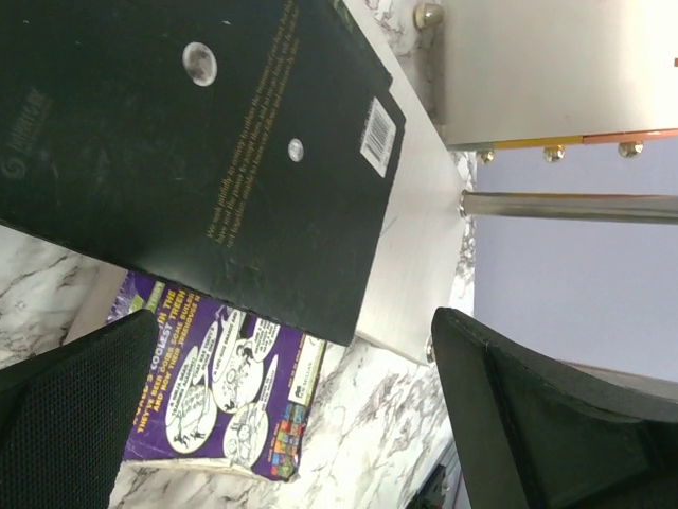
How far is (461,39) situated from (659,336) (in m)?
0.54

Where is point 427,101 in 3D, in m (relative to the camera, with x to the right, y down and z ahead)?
(0.103, -0.179, 0.545)

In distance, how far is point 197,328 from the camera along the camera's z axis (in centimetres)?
25.9

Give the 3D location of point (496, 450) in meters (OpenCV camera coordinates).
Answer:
(0.035, 0.043, 0.102)

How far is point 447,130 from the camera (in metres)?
0.52

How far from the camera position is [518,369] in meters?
0.09

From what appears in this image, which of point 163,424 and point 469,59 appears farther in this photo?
point 469,59

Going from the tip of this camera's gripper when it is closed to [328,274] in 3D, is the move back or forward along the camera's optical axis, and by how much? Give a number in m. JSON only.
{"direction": "forward", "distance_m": 0.087}

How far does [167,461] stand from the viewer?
0.24 metres

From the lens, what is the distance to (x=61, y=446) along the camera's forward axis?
0.294 ft

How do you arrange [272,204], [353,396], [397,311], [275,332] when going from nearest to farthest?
1. [272,204]
2. [275,332]
3. [397,311]
4. [353,396]

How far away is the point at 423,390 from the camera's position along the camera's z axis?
637 millimetres

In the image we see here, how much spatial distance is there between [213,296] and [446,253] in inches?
13.43

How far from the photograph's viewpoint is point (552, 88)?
1.409 feet

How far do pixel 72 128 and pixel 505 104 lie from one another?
422 millimetres

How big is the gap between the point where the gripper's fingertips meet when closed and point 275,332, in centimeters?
17.8

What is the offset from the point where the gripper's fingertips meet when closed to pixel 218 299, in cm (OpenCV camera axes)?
(-3.1, -0.3, 2.6)

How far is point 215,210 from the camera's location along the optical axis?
16.7 cm

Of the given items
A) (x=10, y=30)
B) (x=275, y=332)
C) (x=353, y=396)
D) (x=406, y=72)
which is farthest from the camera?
(x=406, y=72)

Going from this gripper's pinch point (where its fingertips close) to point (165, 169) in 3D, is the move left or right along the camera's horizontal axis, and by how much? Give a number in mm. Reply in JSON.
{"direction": "left", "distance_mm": 42}

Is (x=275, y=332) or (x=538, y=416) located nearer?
(x=538, y=416)

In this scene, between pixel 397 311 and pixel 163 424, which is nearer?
pixel 163 424

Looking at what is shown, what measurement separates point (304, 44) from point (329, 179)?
62mm

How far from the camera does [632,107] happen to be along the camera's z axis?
416 millimetres

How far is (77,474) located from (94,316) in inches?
5.27

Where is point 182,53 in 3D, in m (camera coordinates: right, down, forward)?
(-0.052, -0.066, 0.150)

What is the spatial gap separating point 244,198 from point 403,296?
24.1cm
